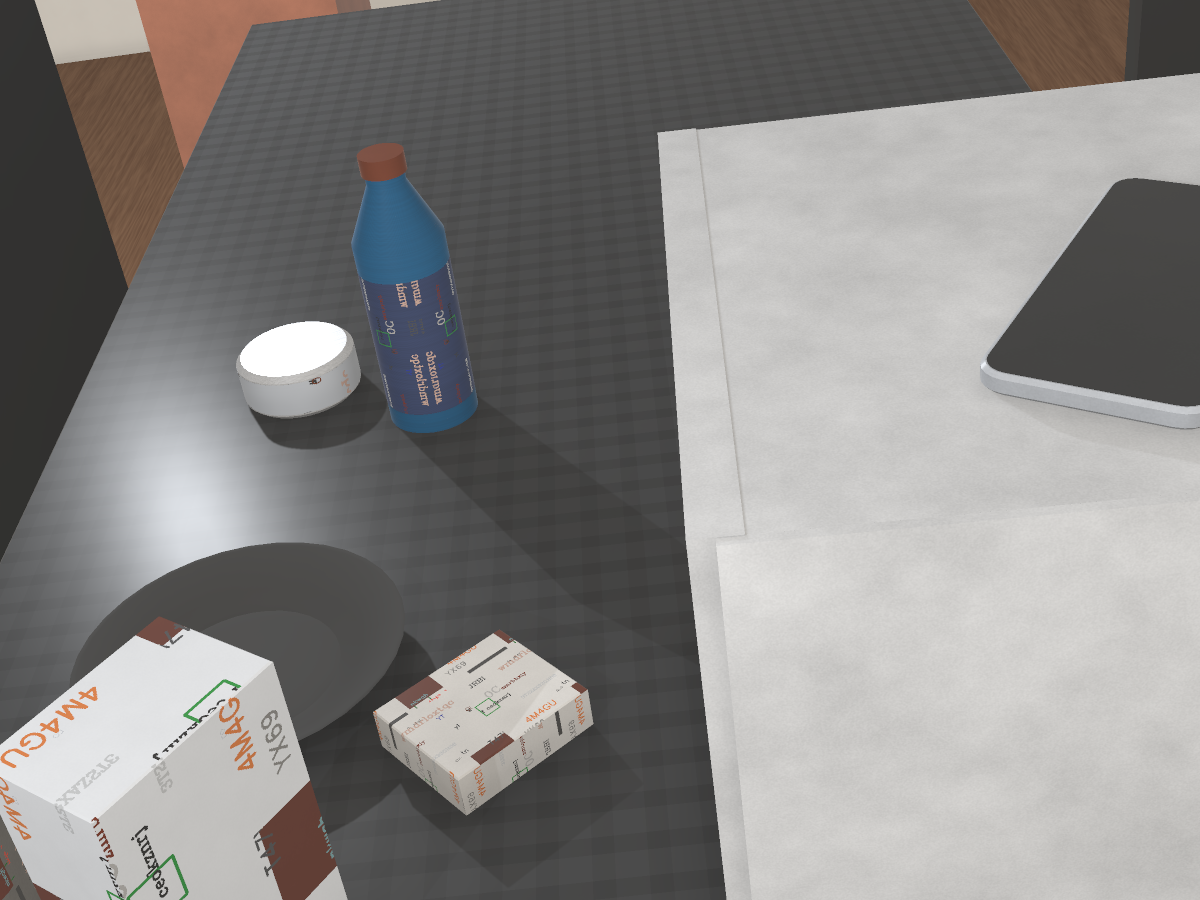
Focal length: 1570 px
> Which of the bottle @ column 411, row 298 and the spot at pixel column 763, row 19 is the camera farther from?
the spot at pixel column 763, row 19
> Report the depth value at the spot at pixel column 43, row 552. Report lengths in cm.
101.5 cm
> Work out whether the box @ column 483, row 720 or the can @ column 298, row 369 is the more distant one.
the can
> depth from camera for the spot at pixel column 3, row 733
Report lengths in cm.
87.3 cm
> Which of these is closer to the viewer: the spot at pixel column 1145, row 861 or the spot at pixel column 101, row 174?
the spot at pixel column 1145, row 861
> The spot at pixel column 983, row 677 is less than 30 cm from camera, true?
no
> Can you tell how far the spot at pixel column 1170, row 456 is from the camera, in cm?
46.2 cm
